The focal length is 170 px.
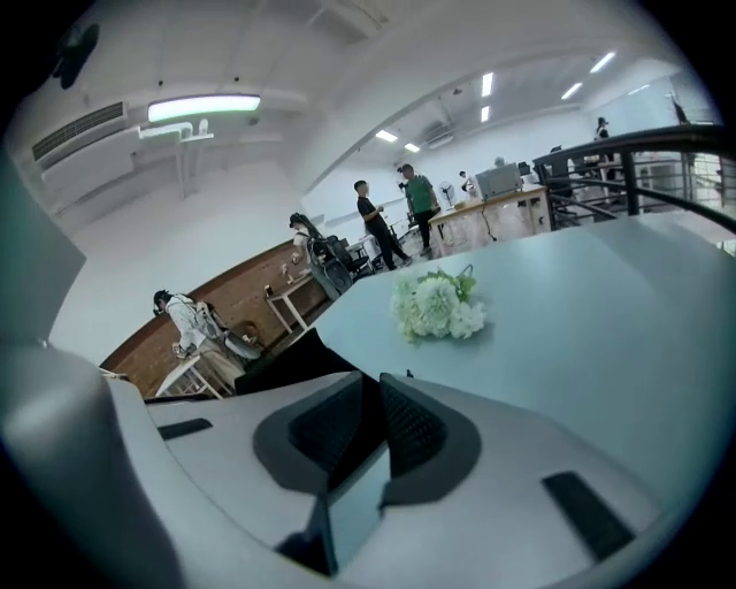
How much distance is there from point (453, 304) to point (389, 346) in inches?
5.59

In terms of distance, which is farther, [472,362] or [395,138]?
[395,138]

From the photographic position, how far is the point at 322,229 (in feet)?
11.456

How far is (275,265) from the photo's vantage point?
2.733 meters

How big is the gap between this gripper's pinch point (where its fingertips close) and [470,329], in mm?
199

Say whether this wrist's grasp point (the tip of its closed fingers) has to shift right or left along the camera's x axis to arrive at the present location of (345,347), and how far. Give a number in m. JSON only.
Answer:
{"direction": "left", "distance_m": 0.045}

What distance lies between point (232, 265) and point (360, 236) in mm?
3040

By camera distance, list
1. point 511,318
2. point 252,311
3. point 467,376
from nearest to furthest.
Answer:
point 467,376
point 511,318
point 252,311

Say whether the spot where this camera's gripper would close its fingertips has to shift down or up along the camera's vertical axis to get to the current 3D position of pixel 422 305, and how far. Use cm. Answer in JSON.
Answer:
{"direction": "up", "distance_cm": 3.1}

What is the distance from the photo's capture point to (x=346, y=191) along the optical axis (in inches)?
160.61

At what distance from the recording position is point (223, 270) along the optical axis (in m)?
2.090

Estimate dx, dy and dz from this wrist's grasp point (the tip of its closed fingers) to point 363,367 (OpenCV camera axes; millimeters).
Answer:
(-1, 83, 185)

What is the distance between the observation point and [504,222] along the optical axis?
291.0 cm

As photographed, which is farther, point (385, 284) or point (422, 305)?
point (385, 284)

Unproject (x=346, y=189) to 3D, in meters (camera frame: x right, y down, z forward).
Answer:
(-0.567, -2.612, 4.088)

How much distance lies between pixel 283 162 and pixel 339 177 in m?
1.559

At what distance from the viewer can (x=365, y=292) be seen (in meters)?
0.637

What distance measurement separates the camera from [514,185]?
1.155 metres

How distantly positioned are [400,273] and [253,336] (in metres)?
2.727

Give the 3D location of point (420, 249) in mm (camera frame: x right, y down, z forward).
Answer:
(1194, -965, 3879)

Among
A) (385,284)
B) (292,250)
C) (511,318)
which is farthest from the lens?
(292,250)

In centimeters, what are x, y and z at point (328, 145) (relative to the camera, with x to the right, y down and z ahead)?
(-62.7, -225.4, 220.0)

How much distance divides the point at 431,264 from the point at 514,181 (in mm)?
1528

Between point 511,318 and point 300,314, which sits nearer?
point 511,318

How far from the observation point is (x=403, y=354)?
279 millimetres

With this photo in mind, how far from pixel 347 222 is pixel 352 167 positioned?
181.1cm

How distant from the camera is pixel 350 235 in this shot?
13.560ft
